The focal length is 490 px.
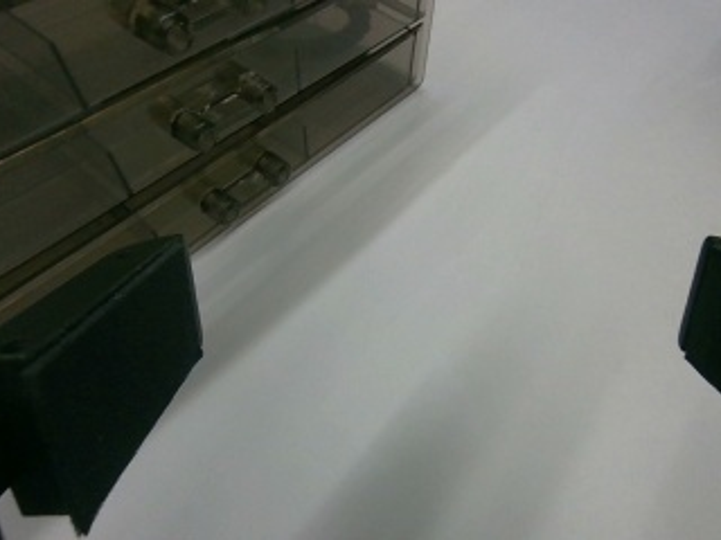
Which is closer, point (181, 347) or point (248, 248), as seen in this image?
point (181, 347)

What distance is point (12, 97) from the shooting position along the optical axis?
11.7 cm

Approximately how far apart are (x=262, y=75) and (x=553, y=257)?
0.424ft

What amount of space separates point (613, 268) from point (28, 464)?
0.194 m

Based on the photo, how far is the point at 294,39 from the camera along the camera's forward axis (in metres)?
0.169

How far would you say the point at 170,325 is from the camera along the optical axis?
0.084 meters

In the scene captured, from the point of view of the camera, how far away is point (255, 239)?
0.639 ft

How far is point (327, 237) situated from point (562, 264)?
3.74 inches

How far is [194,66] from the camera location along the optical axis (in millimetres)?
146

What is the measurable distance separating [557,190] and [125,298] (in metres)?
0.192

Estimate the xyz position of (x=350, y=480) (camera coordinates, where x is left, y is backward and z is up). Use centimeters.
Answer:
(0.3, -14.5, -6.2)

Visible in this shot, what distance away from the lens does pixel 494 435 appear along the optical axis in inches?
6.02

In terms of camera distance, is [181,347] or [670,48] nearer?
[181,347]

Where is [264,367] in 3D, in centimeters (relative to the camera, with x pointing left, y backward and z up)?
(3.1, -16.5, -3.2)

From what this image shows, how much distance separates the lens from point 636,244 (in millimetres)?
198

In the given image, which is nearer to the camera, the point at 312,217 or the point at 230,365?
the point at 230,365

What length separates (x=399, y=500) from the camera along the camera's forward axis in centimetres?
14.2
